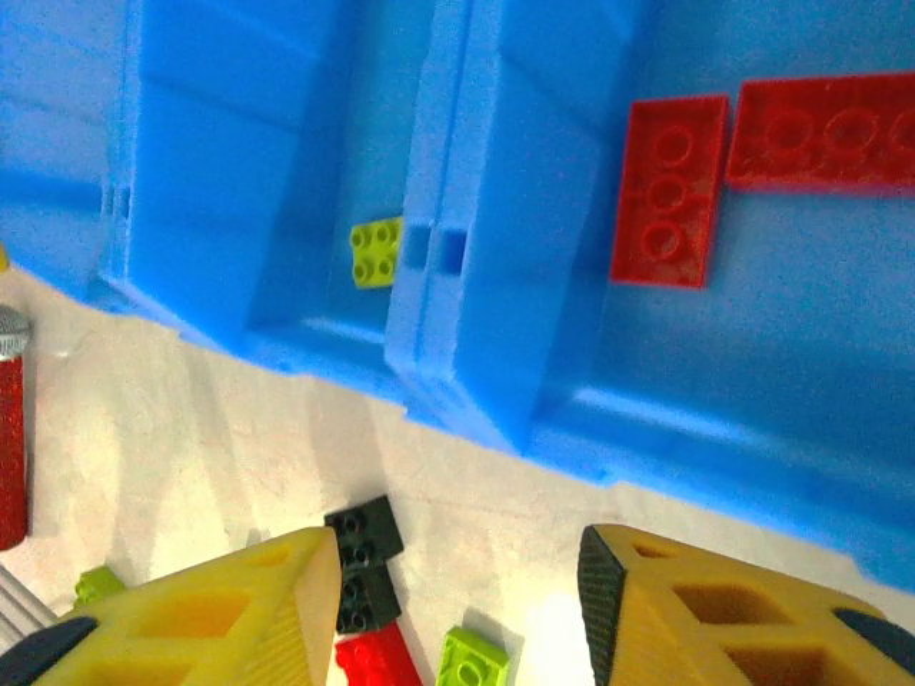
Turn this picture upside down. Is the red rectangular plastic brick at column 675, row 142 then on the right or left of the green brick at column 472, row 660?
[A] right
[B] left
[B] left
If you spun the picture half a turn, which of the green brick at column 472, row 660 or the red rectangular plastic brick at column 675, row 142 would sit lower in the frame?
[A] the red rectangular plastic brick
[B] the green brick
[A] the red rectangular plastic brick
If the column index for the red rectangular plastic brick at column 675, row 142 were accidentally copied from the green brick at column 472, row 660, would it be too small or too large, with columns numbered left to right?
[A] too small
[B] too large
[A] too small
